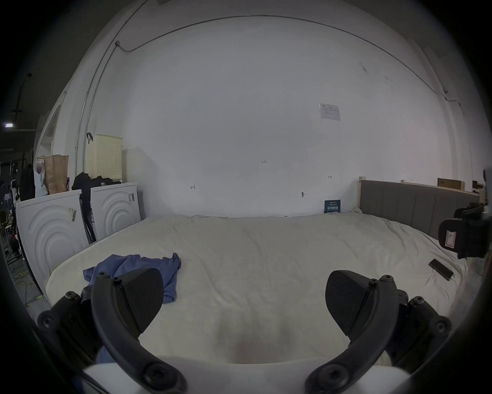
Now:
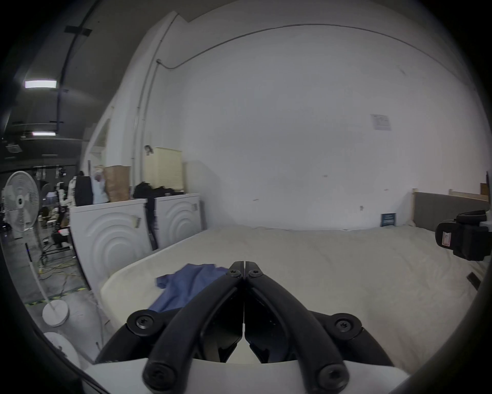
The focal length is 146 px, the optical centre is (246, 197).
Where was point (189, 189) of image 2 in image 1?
[128, 178]
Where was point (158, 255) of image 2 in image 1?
[91, 248]
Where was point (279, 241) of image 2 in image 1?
[211, 229]
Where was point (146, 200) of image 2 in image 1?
[80, 191]
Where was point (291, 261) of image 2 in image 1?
[219, 250]
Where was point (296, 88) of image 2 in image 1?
[244, 74]
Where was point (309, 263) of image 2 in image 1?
[237, 251]
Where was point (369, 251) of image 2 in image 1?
[308, 238]
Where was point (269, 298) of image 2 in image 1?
on the gripper
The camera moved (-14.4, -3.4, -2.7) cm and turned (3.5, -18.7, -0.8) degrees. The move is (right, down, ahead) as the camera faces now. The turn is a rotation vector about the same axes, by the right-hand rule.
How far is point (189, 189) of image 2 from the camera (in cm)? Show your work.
Match in image 1: (128, 178)
Lens distortion: too large to triangulate
Depth by eye: about 169.5 cm
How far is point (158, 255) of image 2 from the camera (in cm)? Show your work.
Match in image 1: (91, 248)
Lens distortion: too large to triangulate
Depth by eye: about 71.4 cm
